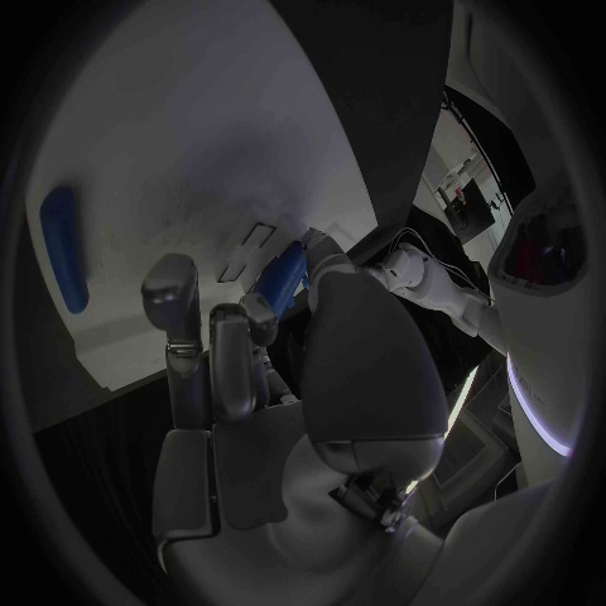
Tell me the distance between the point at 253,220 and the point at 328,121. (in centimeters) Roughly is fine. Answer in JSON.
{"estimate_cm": 6}
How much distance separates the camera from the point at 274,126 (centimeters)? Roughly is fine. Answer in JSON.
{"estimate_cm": 6}
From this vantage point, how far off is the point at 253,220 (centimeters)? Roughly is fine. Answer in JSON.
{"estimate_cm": 10}
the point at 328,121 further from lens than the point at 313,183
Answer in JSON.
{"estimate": false}
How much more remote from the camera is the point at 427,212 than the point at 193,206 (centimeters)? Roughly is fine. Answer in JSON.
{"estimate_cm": 99}
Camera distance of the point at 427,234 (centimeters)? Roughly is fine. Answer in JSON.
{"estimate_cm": 100}
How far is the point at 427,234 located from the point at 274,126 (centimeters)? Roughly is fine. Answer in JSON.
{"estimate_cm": 139}
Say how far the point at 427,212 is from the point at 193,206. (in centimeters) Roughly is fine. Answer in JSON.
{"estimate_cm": 156}
